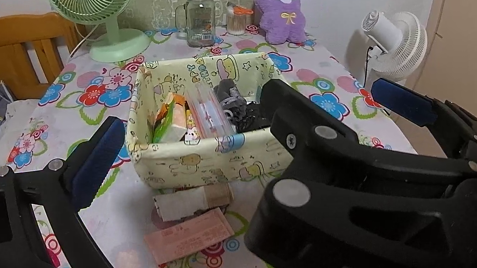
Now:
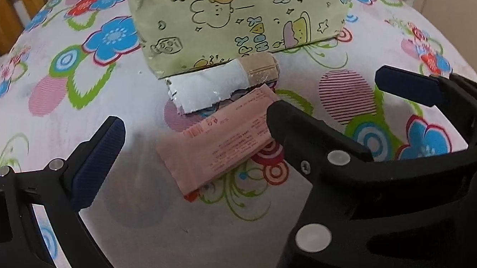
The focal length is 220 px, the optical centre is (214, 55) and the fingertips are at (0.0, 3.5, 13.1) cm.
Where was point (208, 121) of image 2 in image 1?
[176, 228]
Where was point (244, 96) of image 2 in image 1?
[203, 214]
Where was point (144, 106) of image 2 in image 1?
[139, 209]
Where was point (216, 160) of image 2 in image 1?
[178, 250]
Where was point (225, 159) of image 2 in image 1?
[184, 250]
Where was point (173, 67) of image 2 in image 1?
[159, 186]
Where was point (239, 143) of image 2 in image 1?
[193, 243]
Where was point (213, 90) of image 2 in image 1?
[182, 209]
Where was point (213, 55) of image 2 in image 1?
[186, 184]
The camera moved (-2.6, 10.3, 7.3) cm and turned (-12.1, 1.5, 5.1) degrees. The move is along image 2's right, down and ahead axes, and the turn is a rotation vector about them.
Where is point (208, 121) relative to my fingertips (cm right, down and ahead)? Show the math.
In image 1: (176, 228)
Lens distortion: too large to triangulate
Depth by eye ~ 14.2 cm
Right of the camera = (x - centre x) * depth / focal length = (208 - 214) * 14.2 / 220 = -0.4 cm
Down from the camera = (y - centre y) * depth / focal length = (121 - 55) * 14.2 / 220 = 4.3 cm
Offset = (right, down, depth) - fingertips = (-0.4, 4.3, 14.2) - (0.0, 3.5, 13.1) = (-0.4, 0.8, 1.1) cm
Would closing now pinch that exact spot? maybe
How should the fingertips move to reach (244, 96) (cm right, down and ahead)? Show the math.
In image 1: (203, 214)
Lens distortion: too large to triangulate
Depth by eye ~ 15.7 cm
Right of the camera = (x - centre x) * depth / focal length = (244 - 214) * 15.7 / 220 = 2.1 cm
Down from the camera = (y - centre y) * depth / focal length = (96 - 55) * 15.7 / 220 = 2.9 cm
Offset = (right, down, depth) - fingertips = (2.1, 2.9, 15.7) - (0.0, 3.5, 13.1) = (2.1, -0.6, 2.6) cm
Would closing now pinch that exact spot? no
